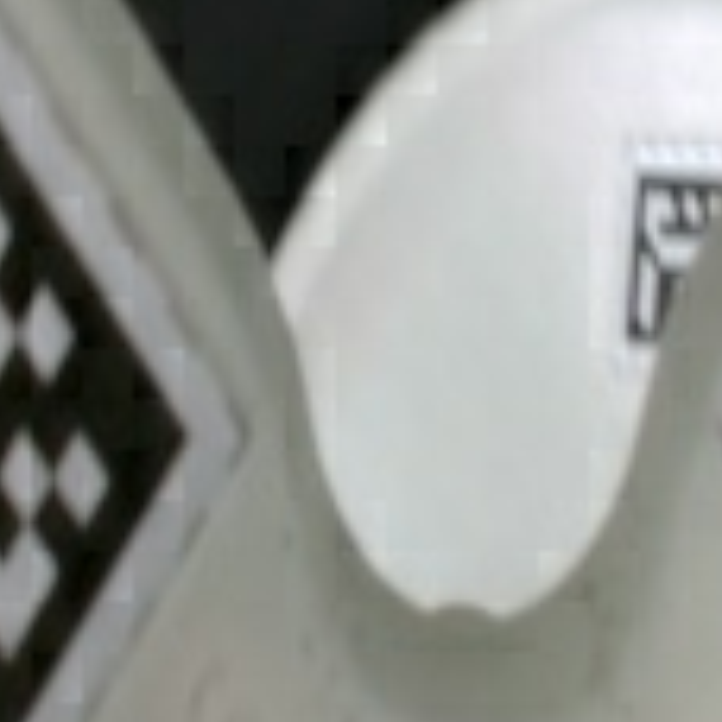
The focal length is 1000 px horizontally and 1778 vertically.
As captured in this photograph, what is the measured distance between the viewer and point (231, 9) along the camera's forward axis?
19.6cm

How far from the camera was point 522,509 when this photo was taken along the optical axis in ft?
0.663

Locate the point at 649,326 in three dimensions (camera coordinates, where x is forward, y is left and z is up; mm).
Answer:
(197, -57, 4)

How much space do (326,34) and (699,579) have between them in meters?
0.144

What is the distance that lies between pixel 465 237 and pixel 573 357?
0.026m

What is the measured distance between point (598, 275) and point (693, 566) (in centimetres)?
13.8

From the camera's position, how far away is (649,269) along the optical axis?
0.196 meters

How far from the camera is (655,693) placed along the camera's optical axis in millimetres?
64

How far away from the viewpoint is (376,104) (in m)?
0.181

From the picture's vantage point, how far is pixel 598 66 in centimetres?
19.0

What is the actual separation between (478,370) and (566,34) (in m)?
0.040

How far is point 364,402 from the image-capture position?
0.200 m

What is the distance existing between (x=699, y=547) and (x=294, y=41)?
14.5 cm

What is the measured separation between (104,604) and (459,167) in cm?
13.6

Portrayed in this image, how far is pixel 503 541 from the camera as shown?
0.203 metres

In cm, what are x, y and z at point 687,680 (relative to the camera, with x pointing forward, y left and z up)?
(6.4, -2.1, -1.2)

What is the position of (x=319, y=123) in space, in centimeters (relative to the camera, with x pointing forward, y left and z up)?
(19.8, 0.8, 2.6)

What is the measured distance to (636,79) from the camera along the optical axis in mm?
190
